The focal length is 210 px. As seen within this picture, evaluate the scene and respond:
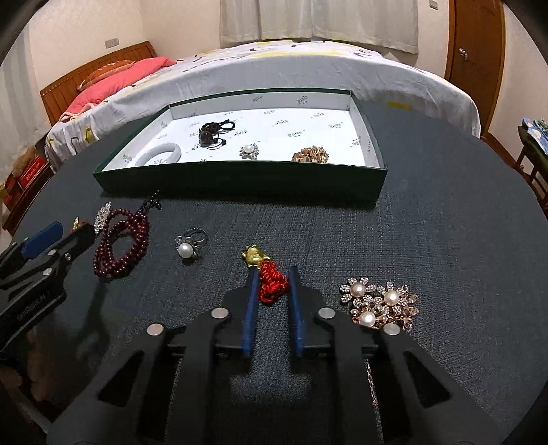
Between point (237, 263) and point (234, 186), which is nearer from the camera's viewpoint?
point (237, 263)

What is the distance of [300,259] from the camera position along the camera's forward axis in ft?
0.460

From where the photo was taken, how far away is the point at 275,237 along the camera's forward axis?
15.4 cm

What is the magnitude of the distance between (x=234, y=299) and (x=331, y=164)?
0.359ft

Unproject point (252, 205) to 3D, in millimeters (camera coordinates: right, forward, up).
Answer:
(-18, 176, 12)

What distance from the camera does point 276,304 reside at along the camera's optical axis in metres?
0.122

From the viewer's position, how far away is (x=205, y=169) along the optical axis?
0.542 ft

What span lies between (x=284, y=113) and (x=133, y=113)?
577mm

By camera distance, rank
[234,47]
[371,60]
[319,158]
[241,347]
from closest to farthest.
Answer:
1. [241,347]
2. [319,158]
3. [371,60]
4. [234,47]

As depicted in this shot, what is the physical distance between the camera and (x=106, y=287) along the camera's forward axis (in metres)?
0.134

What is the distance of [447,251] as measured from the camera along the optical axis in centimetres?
12.7

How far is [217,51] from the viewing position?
113.0 cm

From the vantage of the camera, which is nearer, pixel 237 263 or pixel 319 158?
pixel 237 263

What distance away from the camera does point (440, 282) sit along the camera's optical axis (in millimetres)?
113

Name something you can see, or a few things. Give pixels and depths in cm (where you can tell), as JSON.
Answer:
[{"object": "gold pendant", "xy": [264, 270]}, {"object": "pearl flower brooch", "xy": [380, 303], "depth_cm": 10.3}, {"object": "pearl ring", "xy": [190, 245]}, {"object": "green box", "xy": [240, 180], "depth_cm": 16.9}]

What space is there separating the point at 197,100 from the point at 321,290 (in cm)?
36.3

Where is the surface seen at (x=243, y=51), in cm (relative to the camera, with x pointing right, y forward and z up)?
(-14.5, 75.9, 80.3)

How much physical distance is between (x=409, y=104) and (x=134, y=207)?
0.575m
